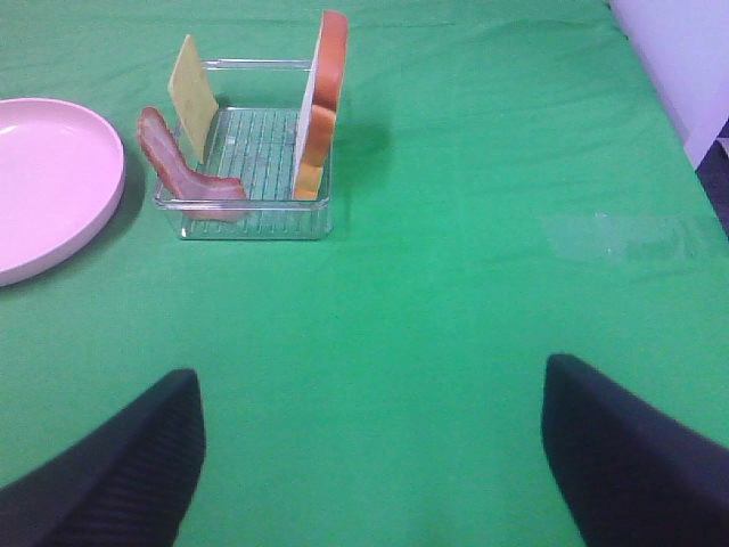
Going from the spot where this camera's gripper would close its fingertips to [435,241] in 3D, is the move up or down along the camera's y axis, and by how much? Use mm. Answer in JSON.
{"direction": "up", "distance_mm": 42}

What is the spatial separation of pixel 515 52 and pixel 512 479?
18.49 inches

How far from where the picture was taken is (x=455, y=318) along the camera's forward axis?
0.415 m

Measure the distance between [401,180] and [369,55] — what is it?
200 mm

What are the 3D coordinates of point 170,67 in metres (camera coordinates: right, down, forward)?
(-0.207, -0.198, 0.611)

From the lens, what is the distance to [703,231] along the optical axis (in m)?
0.473

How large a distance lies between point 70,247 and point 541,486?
0.367m

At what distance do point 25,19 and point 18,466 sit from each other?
543 mm

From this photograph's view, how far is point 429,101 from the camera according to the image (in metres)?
0.579

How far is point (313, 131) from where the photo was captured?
0.423 meters

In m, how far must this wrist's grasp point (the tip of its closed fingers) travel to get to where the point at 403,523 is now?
0.241

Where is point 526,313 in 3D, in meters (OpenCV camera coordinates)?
(0.119, 0.044, 0.419)

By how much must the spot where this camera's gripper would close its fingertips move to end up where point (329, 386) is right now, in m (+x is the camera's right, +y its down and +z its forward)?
(-0.023, 0.058, 0.259)

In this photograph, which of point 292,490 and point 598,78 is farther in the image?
point 598,78

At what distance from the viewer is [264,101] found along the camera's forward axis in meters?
0.576

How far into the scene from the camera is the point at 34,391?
37.5cm

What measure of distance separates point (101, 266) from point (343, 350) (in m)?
0.201

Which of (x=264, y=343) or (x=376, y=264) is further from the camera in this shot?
(x=376, y=264)

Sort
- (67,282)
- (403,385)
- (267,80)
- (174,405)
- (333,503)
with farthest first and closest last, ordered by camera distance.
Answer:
(267,80) > (67,282) > (403,385) > (333,503) > (174,405)

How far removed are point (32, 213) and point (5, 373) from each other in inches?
5.16

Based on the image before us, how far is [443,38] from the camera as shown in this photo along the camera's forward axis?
65.5cm

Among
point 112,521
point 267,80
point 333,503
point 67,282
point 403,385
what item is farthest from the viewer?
point 267,80

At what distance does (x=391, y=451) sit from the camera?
35.3 centimetres

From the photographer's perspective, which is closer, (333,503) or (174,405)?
(174,405)

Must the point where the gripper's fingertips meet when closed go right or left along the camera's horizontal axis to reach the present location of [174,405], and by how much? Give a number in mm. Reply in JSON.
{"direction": "left", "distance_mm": 37}

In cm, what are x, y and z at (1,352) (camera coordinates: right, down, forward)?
(-24.8, 6.8, 39.3)

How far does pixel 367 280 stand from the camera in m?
0.436
